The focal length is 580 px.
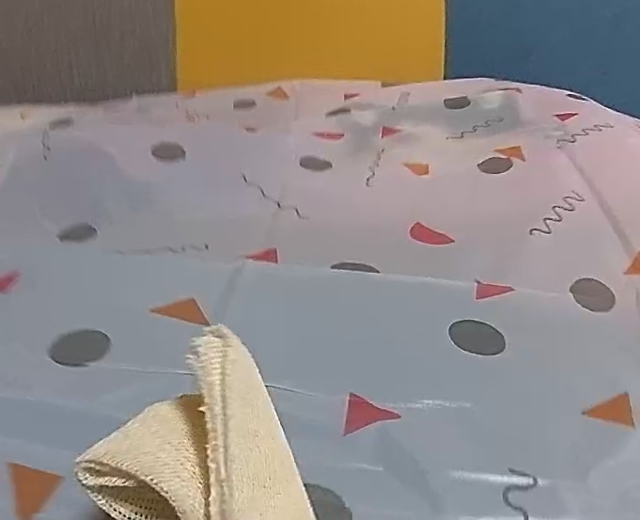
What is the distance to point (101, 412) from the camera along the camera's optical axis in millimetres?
221

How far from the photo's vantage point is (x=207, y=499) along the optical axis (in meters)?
0.112

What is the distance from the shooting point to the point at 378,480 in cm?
20.5

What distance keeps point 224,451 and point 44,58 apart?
0.902m

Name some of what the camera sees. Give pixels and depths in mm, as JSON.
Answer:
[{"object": "cream gauze bandage", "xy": [230, 473], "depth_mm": 120}, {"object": "table", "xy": [531, 483], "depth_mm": 209}]

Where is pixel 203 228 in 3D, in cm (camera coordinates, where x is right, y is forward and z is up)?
(-8.1, 40.3, 2.3)

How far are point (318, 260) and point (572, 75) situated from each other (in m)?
0.582

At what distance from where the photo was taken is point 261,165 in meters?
0.516

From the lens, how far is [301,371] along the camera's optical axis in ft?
0.840

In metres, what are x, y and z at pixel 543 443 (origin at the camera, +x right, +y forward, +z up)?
(0.100, 0.229, -0.073)

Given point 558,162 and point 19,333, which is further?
point 558,162

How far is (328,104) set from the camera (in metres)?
0.693

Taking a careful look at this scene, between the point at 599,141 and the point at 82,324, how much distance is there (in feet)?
1.415

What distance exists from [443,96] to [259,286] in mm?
427

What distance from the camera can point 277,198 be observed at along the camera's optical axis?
0.468 meters

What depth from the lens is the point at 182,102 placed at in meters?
0.757

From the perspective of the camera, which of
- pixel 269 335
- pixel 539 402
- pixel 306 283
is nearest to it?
pixel 539 402

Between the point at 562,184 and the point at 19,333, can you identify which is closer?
the point at 19,333
